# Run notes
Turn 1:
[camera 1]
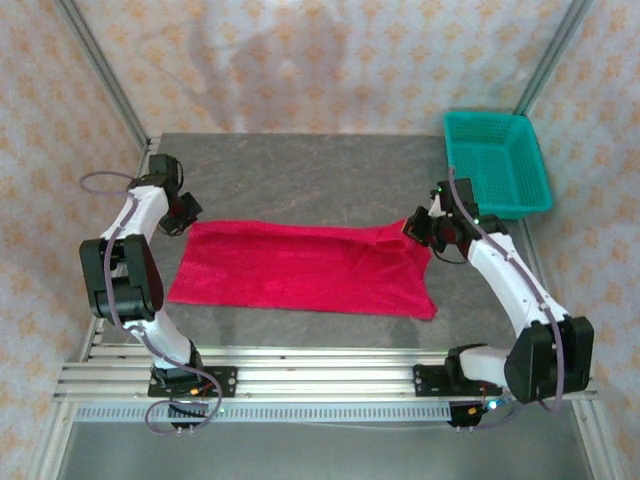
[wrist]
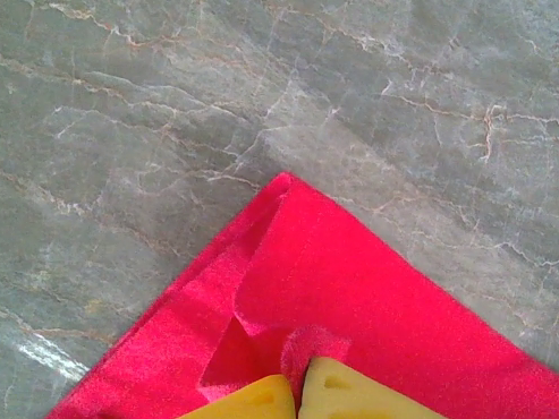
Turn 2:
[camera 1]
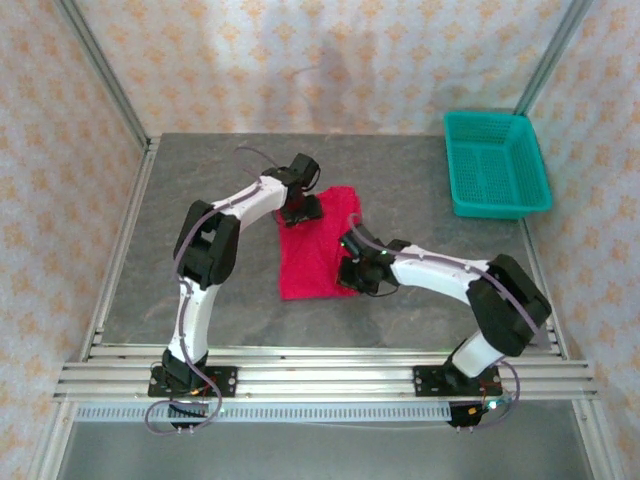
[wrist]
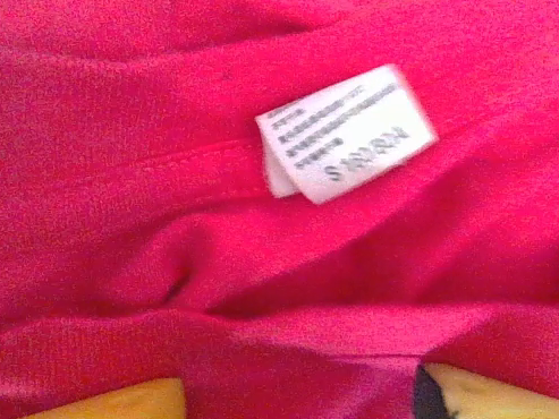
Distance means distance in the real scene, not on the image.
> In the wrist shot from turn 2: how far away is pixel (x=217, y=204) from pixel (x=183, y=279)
approx 18 mm
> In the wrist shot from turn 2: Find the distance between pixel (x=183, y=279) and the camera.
About 96 mm from the camera.
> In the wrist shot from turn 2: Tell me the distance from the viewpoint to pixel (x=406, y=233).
Pixel (x=406, y=233) sits about 96 mm away.
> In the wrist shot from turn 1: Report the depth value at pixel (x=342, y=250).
It's 170 mm away.
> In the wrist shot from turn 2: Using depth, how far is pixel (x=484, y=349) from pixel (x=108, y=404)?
The distance is about 72 mm.
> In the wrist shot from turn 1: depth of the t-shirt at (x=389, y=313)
175 mm, roughly.
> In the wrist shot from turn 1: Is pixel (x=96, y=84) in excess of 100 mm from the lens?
Yep
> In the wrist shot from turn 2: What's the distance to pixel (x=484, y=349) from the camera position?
Somewhere near 88 mm.
